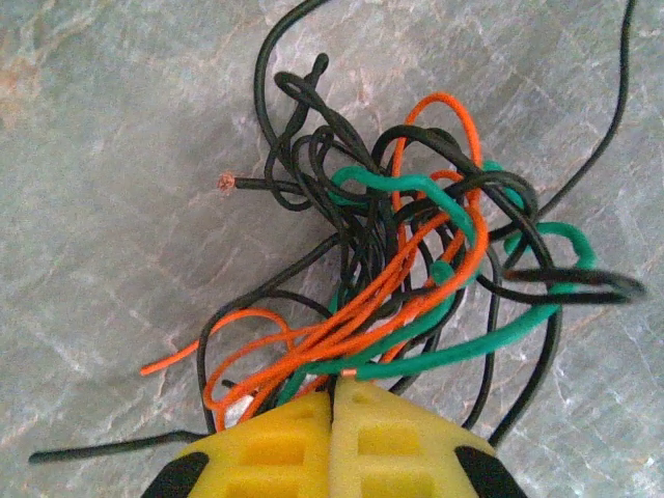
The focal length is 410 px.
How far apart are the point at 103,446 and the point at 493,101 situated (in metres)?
0.152

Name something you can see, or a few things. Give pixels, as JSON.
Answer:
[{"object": "cables", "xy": [414, 259]}]

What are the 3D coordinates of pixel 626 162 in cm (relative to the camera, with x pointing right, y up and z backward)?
(9.9, 2.9, -13.4)

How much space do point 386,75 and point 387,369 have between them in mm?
78

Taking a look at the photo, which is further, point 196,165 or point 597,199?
point 597,199

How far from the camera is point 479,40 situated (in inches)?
4.48

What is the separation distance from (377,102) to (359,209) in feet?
0.101

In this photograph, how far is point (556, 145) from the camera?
0.417 feet

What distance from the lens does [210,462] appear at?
0.061 m

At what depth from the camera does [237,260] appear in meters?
0.114

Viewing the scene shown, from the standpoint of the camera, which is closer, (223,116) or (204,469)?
(204,469)

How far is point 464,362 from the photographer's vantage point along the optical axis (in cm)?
13.9

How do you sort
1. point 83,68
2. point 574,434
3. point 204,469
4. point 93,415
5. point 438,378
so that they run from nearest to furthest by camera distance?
1. point 204,469
2. point 83,68
3. point 93,415
4. point 438,378
5. point 574,434

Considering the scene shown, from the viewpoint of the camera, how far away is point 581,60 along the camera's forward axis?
4.80 inches

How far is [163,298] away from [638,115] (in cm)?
15.8

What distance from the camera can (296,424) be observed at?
0.069 metres

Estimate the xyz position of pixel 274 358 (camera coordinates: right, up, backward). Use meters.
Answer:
(-0.016, -0.033, -0.124)

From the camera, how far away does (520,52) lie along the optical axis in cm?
11.7
